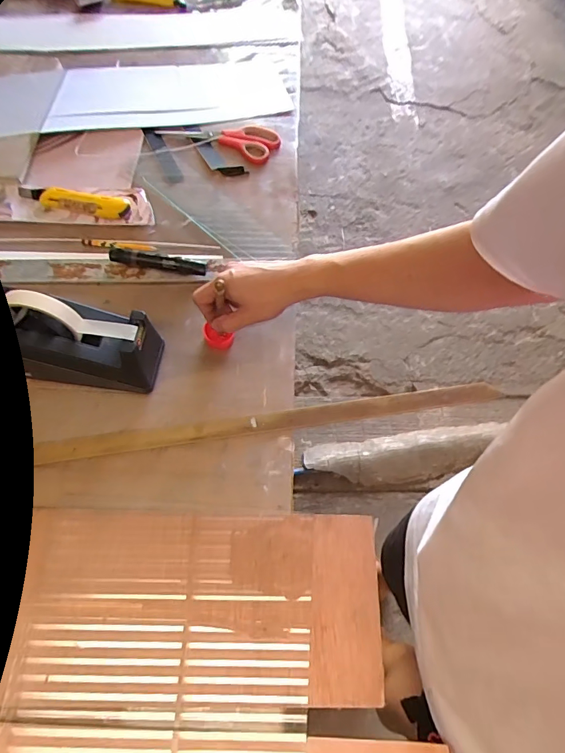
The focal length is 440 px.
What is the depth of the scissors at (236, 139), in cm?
73.9
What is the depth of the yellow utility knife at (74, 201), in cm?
66.1
